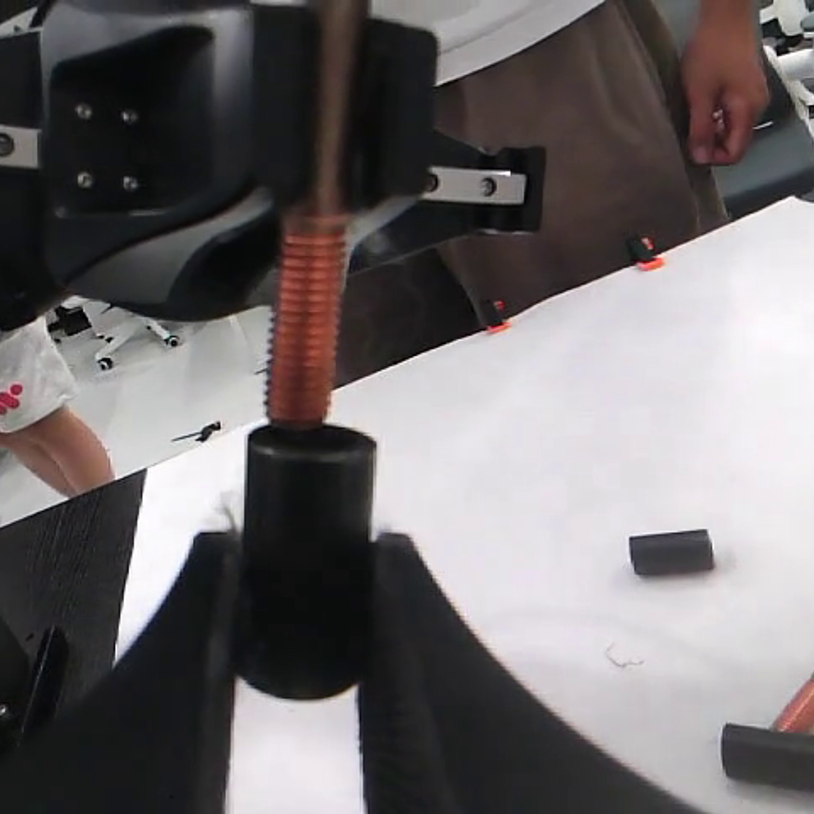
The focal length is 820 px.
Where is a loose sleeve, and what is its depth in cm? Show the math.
Location: (672, 553)
Opposite edges: (670, 534), (673, 576)
Apparent size = sqrt((673 - 670)^2 + (576 - 534)^2) = 42 px
Actual size ≈ 1.8 cm
Depth = focal length * actual size / apparent size = 820 * 1.8 / 42 = 35.1 cm
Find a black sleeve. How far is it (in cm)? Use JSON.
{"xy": [306, 546], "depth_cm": 10.3}
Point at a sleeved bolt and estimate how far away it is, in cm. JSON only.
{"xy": [787, 741], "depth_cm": 27.0}
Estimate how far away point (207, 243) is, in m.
0.126
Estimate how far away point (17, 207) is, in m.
0.159
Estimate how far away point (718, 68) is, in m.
0.726
